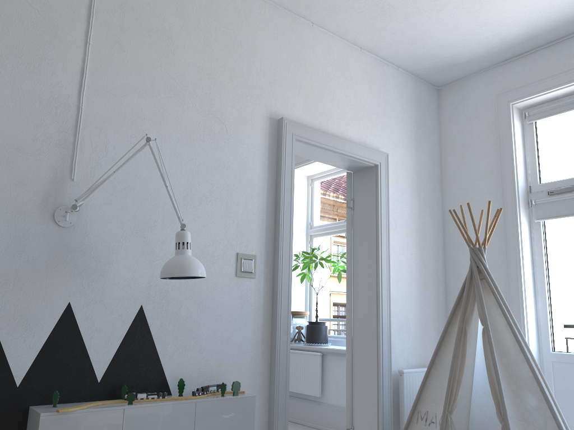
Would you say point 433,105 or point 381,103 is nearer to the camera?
point 381,103

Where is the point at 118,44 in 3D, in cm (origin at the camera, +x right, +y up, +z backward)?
(-82, 85, -241)

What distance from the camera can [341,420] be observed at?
4425 millimetres

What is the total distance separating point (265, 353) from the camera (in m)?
2.70

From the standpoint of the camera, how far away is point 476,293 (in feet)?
9.26

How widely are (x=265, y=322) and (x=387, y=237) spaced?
44.7 inches

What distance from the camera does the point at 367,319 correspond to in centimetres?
331

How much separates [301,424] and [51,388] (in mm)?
3259

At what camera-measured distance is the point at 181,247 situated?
2184 millimetres

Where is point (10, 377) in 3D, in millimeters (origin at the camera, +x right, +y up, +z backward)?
(-1075, -618, -1936)

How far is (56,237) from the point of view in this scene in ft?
6.92

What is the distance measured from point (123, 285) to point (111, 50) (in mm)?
1127

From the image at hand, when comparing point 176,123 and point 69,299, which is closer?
point 69,299

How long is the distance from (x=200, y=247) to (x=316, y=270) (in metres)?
3.13

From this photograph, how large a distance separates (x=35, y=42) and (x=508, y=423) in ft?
9.15

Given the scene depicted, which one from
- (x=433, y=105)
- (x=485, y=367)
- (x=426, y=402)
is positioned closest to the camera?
(x=426, y=402)

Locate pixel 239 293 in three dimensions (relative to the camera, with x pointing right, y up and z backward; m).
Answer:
(-0.25, -0.39, -2.65)

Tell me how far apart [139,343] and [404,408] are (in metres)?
1.82

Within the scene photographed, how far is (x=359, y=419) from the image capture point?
325 cm

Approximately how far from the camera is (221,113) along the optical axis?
2.74m

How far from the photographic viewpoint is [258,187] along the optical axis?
111 inches

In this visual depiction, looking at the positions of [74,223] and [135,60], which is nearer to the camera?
[74,223]

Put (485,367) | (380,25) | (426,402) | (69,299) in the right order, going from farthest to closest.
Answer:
1. (380,25)
2. (485,367)
3. (426,402)
4. (69,299)
